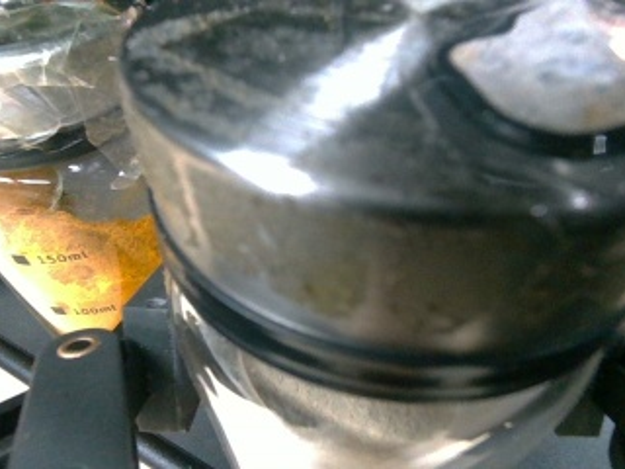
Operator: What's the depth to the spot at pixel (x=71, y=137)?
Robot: 3.3 inches
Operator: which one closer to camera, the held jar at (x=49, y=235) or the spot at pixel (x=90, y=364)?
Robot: the spot at pixel (x=90, y=364)
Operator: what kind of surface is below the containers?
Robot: they're above a dark surface, though not much of it is visible.
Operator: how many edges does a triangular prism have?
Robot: nine edges
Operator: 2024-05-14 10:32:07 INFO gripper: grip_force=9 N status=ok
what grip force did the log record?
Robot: the log recorded a grip force of 9 N.
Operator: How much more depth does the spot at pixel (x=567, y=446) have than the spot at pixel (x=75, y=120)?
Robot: 0.8 inches
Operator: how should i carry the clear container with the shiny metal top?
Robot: keep it upright, grip it gently
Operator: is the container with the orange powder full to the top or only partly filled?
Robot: partly filled
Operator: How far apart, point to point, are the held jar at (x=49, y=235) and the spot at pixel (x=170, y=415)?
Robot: 2.1 inches
